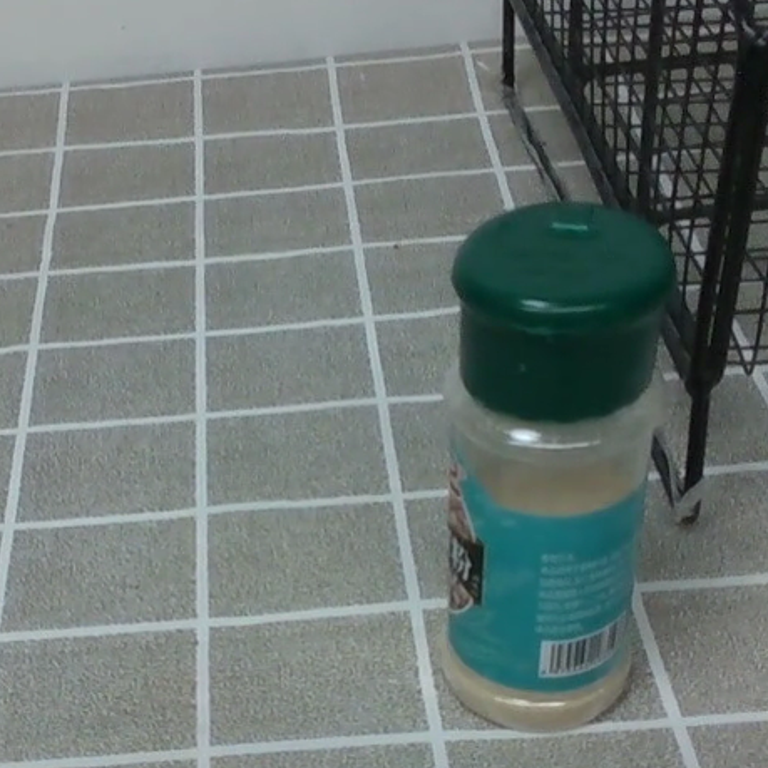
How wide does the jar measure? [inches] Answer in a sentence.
I'd estimate 1.4 inches.

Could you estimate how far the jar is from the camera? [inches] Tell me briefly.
Estimated at 10.6 inches.

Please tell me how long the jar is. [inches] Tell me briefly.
Around 4.2 inches long.

